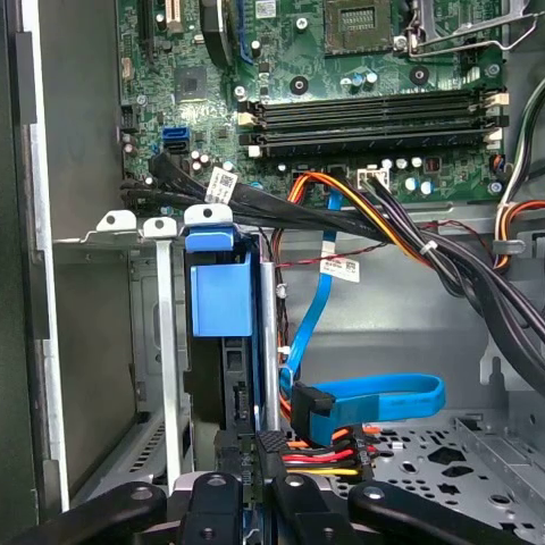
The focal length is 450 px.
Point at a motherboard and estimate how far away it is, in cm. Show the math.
Pixel: (268, 91)
Endpoints: (122, 101), (506, 101)
Size in pixels = 506 - 122 = 384 px
Real size ~ 23.9 cm
Distance from the camera = focal length * real size / size in pixels = 450 * 23.9 / 384 = 28.0 cm
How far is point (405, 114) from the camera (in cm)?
27.7
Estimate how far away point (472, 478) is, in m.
0.23
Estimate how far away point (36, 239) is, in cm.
15.9
